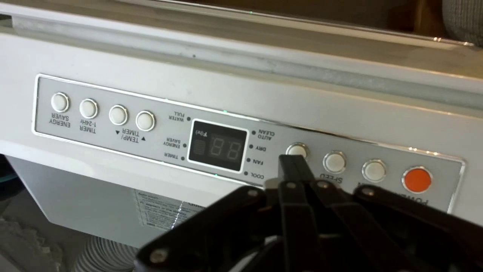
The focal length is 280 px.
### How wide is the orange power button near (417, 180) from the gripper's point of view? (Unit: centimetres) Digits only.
1.6

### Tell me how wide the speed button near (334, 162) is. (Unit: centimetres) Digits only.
1.6

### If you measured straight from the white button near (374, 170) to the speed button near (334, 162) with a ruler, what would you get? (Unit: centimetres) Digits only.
2.7

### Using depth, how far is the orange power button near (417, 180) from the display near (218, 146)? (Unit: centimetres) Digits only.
13.5

